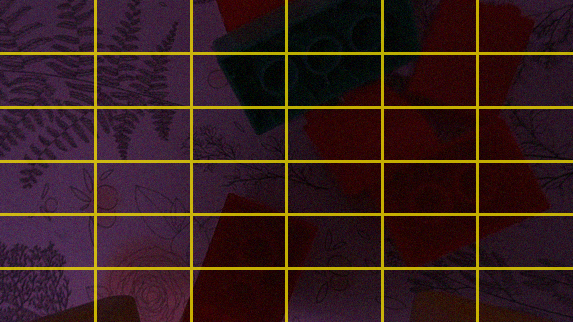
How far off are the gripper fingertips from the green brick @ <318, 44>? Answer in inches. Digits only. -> 3.4
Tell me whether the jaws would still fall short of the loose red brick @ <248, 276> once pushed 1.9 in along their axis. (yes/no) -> No.
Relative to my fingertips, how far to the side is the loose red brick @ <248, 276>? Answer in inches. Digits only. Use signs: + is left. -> +0.3
